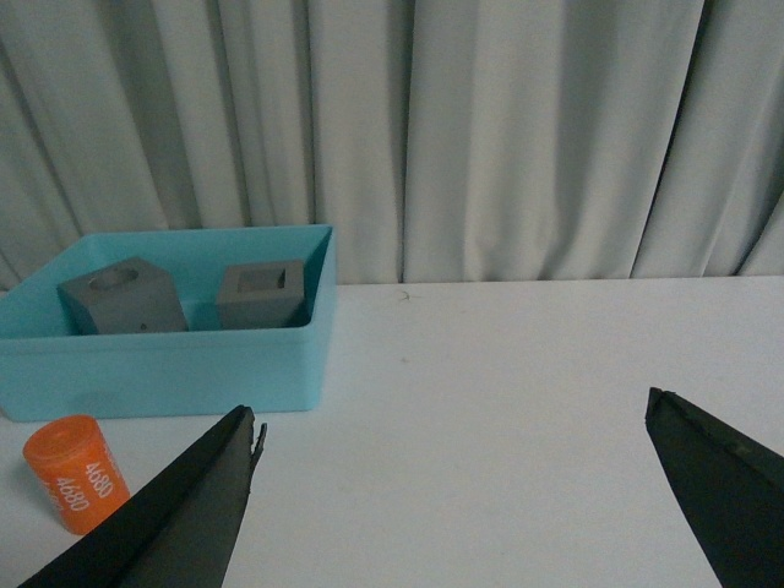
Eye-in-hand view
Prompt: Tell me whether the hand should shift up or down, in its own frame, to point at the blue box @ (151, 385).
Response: down

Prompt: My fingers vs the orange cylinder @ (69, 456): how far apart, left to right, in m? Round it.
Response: left 0.23

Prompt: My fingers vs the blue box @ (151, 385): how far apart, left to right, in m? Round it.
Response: left 0.23

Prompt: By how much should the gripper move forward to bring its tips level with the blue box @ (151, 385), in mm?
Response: 269

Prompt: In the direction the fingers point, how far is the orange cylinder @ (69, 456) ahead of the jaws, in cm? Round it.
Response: 16

